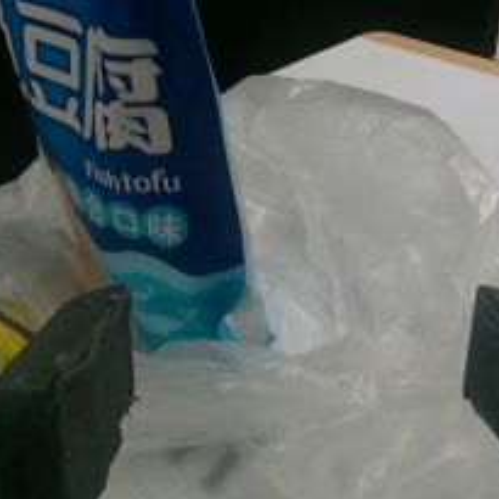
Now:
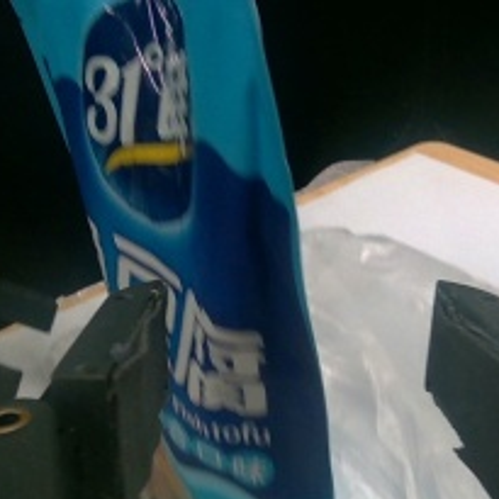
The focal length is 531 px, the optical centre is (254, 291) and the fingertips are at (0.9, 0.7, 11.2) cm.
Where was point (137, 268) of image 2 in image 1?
[42, 32]
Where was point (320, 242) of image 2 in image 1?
[252, 91]
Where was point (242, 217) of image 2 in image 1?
out of view
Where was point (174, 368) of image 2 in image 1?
[83, 122]
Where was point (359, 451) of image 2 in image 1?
[289, 275]
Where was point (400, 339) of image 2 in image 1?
[327, 163]
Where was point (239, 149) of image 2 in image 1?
out of view
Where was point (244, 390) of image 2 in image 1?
[147, 121]
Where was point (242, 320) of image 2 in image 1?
[135, 28]
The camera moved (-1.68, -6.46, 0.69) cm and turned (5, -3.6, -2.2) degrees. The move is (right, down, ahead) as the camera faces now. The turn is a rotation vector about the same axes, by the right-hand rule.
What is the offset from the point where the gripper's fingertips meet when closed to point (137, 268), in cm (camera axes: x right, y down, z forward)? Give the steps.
Same point in image 1: (42, 32)
Lens distortion: small
Without the rotation = (42, 32) rotated by (-5, 3.6, 2.2) degrees = (95, 85)
Disparity in y = 85 - 268 = -183 px
Pixels from centre = 85 - 291 = -206 px
Depth = (focal length × move down - pixels from centre × move ahead) / disparity = (531 × (-6.46) - (-206) × 0.69) / (-183) = (-3430.26 - (-142.14)) / (-183) = -3288.12 / (-183) = 18.0 cm
Right of the camera = (x - centre x) × depth / focal length = (137 - 254) × 18.0 / 531 = -4.0 cm
Down from the camera = (y - centre y) × depth / focal length = (268 - 291) × 18.0 / 531 = -0.8 cm
Offset = (right, down, depth) - fingertips = (-4.0, -0.8, 18.0) - (0.9, 0.7, 11.2) = (-4.9, -1.5, 6.8) cm
Between the fingers? no
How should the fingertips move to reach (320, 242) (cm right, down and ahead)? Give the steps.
Same point in image 1: (252, 91)
Lens distortion: small
Without the rotation = (252, 91) rotated by (-5, 3.6, 2.2) degrees = (292, 143)
Disparity in y = 143 - 242 = -99 px
Pixels from centre = 143 - 291 = -148 px
Depth = (focal length × move down - pixels from centre × move ahead) / disparity = (531 × (-6.46) - (-148) × 0.69) / (-99) = (-3430.26 - (-102.12)) / (-99) = -3328.14 / (-99) = 33.6 cm
Right of the camera = (x - centre x) × depth / focal length = (320 - 254) × 33.6 / 531 = 4.2 cm
Down from the camera = (y - centre y) × depth / focal length = (242 - 291) × 33.6 / 531 = -3.1 cm
Offset = (right, down, depth) - fingertips = (4.2, -3.1, 33.6) - (0.9, 0.7, 11.2) = (3.3, -3.8, 22.4) cm
Between the fingers? no
